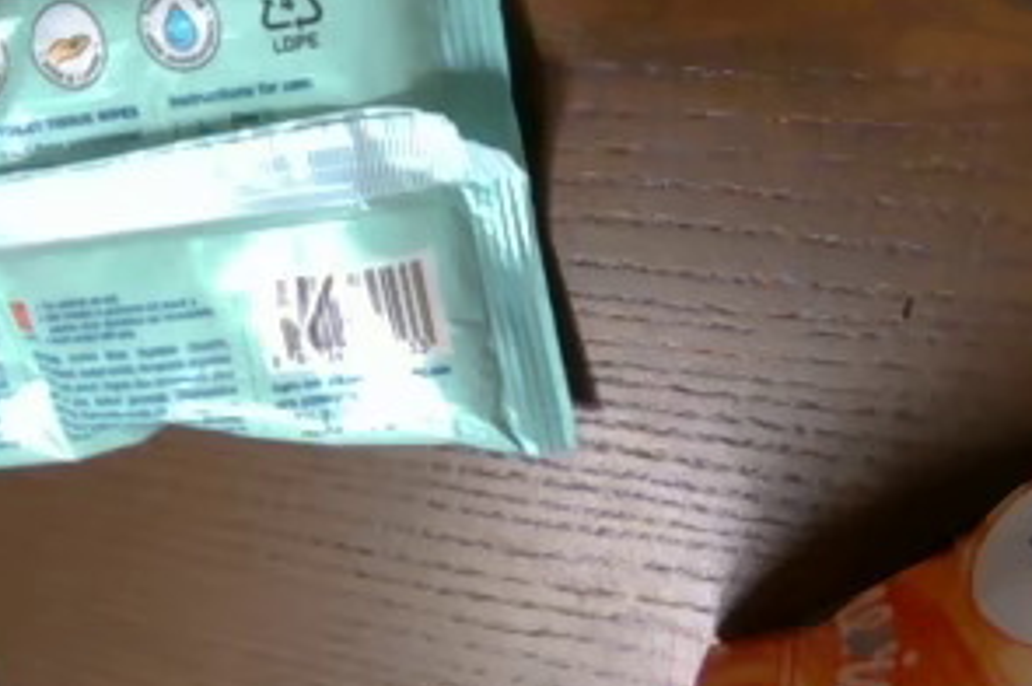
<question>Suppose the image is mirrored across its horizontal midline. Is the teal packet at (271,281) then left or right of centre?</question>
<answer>Left.</answer>
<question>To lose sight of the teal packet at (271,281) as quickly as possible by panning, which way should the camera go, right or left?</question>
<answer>Right.</answer>
